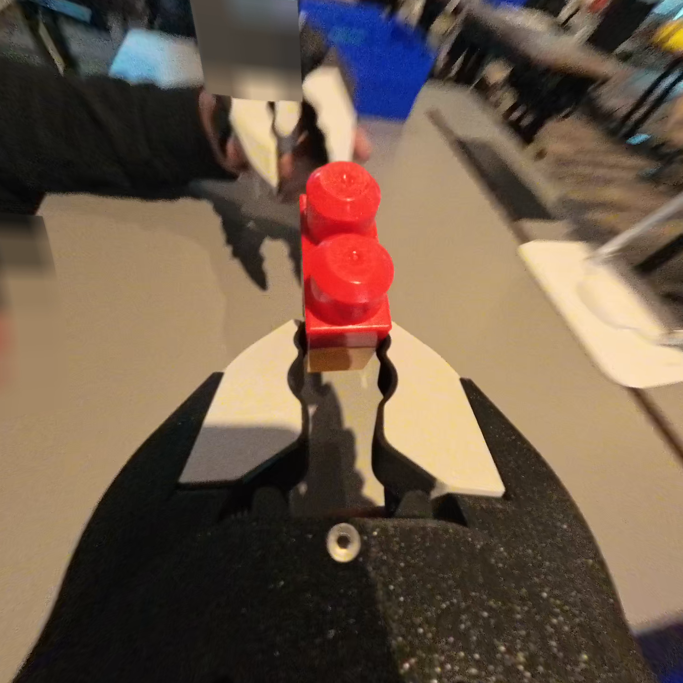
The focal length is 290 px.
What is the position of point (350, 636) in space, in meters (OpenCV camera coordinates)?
(0.001, 0.040, 0.039)

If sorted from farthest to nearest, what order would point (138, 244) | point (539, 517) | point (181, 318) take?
point (138, 244)
point (181, 318)
point (539, 517)

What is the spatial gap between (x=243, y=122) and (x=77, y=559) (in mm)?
212

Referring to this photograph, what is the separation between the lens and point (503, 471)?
64 mm

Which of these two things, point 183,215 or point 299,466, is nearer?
point 299,466

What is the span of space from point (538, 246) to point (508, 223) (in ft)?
0.185

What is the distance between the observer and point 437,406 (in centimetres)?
8.0

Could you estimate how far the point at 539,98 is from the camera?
6.890 feet

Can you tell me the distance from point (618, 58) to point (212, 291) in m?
5.173

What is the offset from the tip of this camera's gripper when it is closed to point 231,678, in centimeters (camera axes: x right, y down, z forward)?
(-1.3, 5.3, -10.7)

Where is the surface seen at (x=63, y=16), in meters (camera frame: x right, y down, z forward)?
(-0.399, -0.468, 0.412)

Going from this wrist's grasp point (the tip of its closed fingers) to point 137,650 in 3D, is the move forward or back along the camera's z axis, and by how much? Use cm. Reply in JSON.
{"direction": "back", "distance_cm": 10.5}

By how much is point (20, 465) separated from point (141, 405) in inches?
2.73

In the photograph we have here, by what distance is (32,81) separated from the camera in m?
0.252

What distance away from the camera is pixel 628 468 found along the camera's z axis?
258 millimetres

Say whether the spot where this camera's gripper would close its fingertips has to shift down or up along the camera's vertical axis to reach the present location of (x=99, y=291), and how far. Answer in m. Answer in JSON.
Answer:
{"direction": "up", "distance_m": 0.033}

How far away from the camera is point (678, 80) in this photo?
295.5cm

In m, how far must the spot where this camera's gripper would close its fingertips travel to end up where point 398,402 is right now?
0.070

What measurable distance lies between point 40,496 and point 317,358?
0.199 meters

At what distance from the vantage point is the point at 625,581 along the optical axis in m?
0.209

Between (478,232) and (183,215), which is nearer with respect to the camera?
(183,215)

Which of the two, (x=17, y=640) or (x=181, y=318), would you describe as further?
(x=181, y=318)

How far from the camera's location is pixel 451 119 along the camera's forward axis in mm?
613

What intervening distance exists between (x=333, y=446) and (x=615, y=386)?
0.313 metres

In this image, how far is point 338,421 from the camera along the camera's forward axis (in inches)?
9.17

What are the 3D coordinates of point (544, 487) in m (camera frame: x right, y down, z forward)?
(0.043, 0.031, 0.061)

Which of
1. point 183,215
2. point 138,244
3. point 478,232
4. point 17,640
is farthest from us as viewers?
point 478,232
